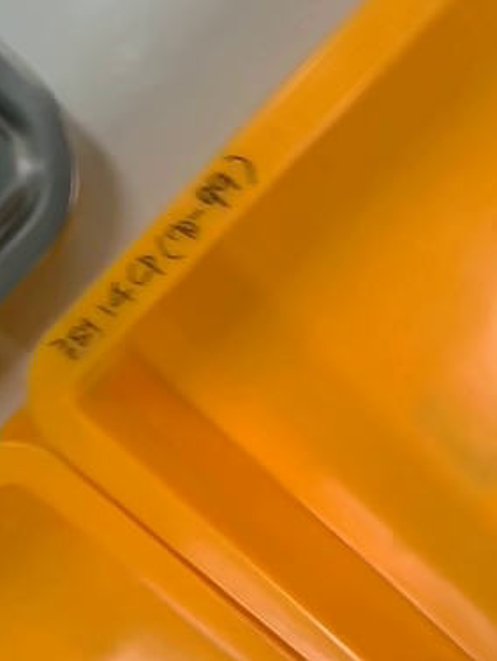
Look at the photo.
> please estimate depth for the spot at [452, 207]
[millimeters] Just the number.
261
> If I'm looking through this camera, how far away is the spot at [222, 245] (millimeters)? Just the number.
264
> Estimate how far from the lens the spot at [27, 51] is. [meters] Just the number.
0.248
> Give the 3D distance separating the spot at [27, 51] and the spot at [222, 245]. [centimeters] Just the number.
9.8
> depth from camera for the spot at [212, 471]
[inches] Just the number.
9.9
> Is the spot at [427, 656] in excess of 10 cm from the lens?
Yes.
